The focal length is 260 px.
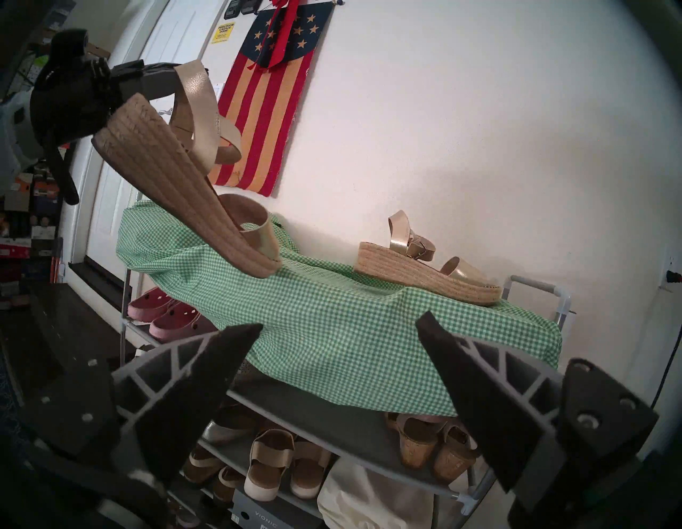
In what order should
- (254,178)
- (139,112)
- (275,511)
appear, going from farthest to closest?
(254,178), (275,511), (139,112)

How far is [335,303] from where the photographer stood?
338mm

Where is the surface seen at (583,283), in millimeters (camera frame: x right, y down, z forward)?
(572, 58, 511)

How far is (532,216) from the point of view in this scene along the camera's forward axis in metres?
0.556

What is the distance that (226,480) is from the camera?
19.71 inches

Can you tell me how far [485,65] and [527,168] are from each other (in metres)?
0.303

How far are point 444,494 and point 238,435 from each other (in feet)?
1.495

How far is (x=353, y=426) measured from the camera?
478mm

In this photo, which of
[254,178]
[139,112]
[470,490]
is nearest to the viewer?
[139,112]

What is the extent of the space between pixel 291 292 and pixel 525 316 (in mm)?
323

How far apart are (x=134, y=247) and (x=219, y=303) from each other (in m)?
0.257

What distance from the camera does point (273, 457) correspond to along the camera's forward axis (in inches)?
18.35

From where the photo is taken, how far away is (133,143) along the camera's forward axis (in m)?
0.189

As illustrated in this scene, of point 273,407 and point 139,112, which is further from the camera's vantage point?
point 273,407

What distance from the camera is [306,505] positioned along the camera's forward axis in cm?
42.7

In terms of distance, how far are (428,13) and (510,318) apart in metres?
0.873

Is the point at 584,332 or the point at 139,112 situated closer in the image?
the point at 139,112

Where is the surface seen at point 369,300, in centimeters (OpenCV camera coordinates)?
(4.1, 5.2, 32.7)

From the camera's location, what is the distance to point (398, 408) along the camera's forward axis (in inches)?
12.40

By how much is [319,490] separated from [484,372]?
590 mm

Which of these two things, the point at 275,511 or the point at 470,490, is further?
the point at 275,511

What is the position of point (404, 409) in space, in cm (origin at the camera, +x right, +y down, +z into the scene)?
(8.6, 19.3, 31.4)

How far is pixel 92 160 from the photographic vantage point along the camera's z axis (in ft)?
4.198
